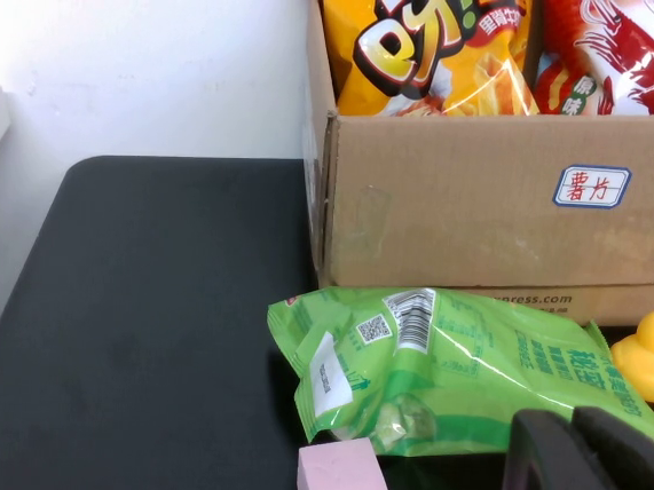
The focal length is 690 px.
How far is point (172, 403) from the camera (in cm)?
40.6
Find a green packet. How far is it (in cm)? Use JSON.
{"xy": [423, 371], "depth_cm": 35.2}
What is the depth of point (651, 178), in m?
0.377
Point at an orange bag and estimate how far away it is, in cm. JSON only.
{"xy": [404, 56], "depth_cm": 46.5}
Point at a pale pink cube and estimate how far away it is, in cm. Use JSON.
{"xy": [340, 485], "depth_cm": 32.8}
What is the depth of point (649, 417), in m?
0.337
